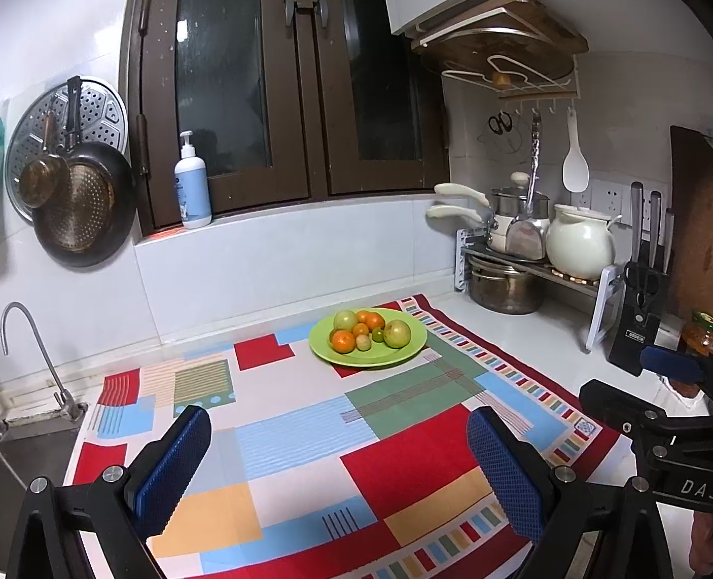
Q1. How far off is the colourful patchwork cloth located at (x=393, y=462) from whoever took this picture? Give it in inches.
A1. 12.5 in.

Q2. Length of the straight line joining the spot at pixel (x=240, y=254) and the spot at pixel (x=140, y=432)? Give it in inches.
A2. 14.3 in.

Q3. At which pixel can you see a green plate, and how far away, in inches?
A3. (x=413, y=342), 21.4 in

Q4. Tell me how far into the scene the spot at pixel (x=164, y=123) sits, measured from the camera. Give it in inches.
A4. 18.4 in.

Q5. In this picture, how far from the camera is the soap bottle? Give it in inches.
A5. 19.1 in.

